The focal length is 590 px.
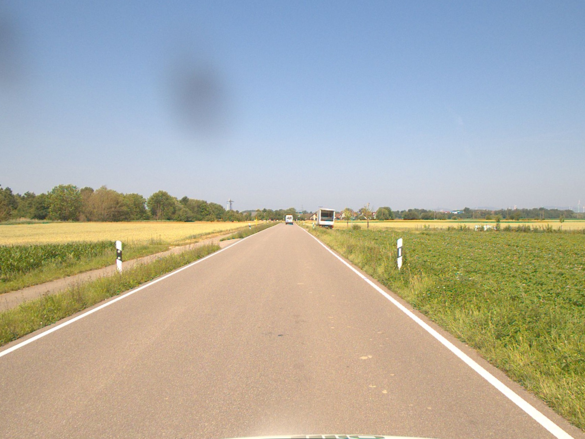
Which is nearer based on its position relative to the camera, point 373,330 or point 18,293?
point 373,330

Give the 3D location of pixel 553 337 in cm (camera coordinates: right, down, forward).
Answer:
(282, 122, 632)

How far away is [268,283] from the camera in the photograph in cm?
1391

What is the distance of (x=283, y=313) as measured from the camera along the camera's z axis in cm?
951

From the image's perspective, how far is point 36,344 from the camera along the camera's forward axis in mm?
7724

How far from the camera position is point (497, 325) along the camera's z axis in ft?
24.2

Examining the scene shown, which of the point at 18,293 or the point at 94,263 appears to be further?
the point at 94,263

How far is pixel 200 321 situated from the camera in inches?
356

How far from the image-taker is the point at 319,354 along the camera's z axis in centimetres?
671

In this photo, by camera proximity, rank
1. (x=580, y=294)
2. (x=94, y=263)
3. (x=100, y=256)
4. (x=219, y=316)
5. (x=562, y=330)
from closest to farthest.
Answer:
(x=562, y=330) < (x=219, y=316) < (x=580, y=294) < (x=94, y=263) < (x=100, y=256)

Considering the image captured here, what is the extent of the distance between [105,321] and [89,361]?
2.91 metres

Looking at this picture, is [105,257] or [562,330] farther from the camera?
[105,257]

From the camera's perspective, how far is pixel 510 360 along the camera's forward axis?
20.3 ft

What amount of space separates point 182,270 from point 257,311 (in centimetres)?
963

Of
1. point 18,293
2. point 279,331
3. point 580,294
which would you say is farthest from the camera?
point 18,293

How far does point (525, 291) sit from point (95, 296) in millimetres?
8868

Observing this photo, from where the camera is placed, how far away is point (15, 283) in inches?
683

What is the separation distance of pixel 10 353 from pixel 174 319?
8.15ft

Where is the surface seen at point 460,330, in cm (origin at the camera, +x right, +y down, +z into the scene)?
(228, 144, 797)

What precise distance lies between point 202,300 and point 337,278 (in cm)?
494

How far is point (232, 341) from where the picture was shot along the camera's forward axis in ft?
24.2

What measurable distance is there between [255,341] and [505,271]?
12.9 m

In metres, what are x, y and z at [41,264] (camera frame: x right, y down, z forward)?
(-9.30, 1.59, 22.13)
